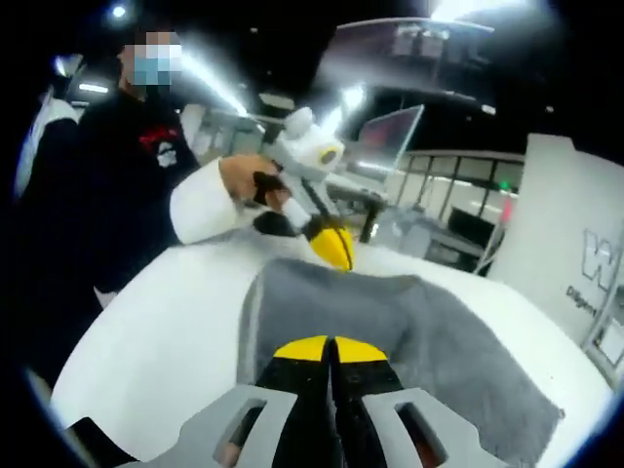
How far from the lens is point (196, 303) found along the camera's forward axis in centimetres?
15.4

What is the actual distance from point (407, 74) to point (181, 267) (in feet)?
2.120

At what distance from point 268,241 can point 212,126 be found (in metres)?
4.746

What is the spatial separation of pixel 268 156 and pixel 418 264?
1.425 ft

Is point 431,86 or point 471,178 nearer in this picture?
point 431,86

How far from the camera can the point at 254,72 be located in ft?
8.618

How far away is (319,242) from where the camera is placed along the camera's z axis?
0.222m

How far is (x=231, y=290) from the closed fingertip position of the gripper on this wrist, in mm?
125

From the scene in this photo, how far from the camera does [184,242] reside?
0.763ft

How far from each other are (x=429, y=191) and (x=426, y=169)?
640mm

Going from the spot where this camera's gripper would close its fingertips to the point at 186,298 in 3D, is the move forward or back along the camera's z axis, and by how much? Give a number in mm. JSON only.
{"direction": "forward", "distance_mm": 26}

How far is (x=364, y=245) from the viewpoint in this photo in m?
0.499

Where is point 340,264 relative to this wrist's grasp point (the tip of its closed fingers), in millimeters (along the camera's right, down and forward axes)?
(5, -32, 92)

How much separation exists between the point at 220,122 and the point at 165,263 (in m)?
4.911

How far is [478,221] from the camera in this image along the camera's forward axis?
8.218ft

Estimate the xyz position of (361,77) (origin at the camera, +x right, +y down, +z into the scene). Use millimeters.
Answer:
(110, -508, 478)

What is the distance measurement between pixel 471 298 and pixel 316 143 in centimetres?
44.6

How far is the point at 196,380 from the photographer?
0.295ft

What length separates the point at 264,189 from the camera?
0.827 ft

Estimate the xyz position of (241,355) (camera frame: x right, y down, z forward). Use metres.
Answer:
(-0.061, 0.081, 0.124)

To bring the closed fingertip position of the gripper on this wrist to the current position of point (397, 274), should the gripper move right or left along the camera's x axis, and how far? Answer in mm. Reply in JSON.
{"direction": "right", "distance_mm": 127}

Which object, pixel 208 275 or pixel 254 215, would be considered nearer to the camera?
pixel 208 275

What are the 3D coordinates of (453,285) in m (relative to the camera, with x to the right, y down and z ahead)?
(0.313, 0.103, 0.427)

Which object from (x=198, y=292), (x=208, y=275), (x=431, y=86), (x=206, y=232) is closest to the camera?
(x=198, y=292)

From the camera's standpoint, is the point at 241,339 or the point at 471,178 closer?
the point at 241,339

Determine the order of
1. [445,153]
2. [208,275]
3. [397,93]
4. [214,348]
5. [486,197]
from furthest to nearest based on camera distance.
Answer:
[445,153] > [486,197] > [397,93] > [208,275] > [214,348]

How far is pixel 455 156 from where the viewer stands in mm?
3525
